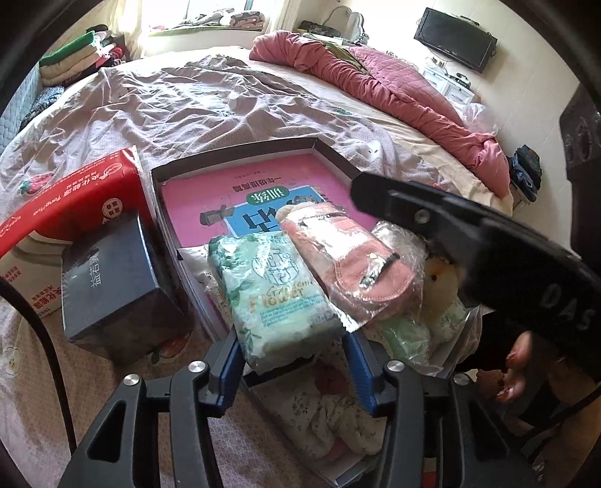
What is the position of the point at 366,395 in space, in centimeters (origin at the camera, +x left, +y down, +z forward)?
(-2.4, 4.7, 6.9)

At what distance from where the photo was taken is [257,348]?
0.089 metres

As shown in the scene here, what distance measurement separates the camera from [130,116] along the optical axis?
0.951 feet

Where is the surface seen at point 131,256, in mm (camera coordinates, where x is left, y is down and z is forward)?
(96, -4, 107)

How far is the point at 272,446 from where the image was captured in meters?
0.113

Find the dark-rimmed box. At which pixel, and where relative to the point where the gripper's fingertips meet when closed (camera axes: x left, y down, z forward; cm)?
(240,158), offset (6.7, -15.7, 11.4)

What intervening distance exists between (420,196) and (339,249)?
2.29 inches

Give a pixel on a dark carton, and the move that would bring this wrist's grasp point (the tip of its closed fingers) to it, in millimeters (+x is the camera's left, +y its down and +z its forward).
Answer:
(109, 278), offset (106, -26, -33)

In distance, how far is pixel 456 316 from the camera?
176 millimetres

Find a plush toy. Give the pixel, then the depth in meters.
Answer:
(440,278), 0.155 meters

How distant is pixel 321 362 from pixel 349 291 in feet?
0.183

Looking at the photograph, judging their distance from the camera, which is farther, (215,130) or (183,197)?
(215,130)

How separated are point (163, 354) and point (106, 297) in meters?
0.071

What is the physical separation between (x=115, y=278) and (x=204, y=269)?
0.060 meters

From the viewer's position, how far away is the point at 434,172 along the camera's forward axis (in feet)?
1.239

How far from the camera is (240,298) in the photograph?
99mm

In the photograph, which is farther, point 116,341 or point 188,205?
point 188,205

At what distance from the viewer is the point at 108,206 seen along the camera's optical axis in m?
0.114

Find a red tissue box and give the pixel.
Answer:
[75,203]

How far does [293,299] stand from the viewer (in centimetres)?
10.2

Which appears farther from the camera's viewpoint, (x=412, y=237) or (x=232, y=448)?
(x=412, y=237)
